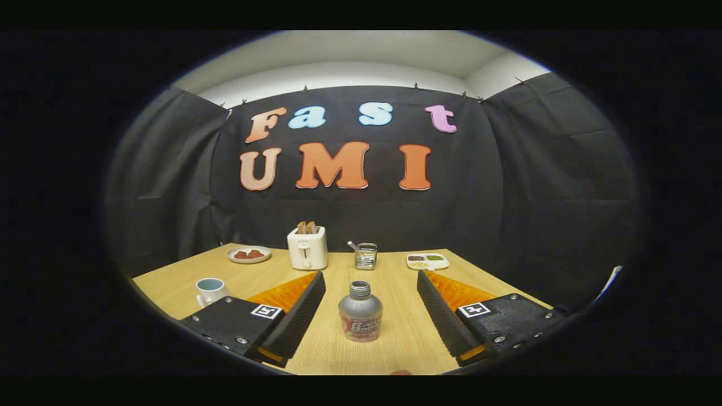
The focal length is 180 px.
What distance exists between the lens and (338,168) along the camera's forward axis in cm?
93.3

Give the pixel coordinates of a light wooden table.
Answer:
[337, 349]

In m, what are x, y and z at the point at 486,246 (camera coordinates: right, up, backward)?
(0.737, -0.284, -0.909)

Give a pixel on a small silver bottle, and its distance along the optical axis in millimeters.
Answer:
(361,312), 258 millimeters

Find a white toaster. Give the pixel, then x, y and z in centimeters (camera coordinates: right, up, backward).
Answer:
(307, 248), at (-23.4, -19.3, -68.1)

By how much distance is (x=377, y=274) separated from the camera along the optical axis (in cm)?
66.8

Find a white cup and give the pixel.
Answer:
[211,289]

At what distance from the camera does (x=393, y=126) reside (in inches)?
36.07

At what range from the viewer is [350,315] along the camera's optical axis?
0.26m

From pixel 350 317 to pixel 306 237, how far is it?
489 mm

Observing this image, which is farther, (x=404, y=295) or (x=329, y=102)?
(x=329, y=102)

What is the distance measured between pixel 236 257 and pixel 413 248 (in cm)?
93.2

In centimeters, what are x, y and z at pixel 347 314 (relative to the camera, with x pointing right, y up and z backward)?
(-3.2, -21.7, -26.0)

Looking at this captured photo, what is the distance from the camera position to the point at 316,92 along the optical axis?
911 millimetres

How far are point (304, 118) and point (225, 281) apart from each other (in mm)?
1038

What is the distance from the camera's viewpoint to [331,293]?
505mm

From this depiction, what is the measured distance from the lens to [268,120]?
91.8 centimetres

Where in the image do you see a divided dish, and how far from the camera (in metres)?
(428, 260), 0.771 metres

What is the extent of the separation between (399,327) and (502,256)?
0.91m

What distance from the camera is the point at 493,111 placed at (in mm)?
813

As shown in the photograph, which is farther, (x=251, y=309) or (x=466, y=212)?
(x=466, y=212)

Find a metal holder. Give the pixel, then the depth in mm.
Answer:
(366,257), 731 mm

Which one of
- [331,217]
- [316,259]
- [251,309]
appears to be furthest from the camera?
[331,217]
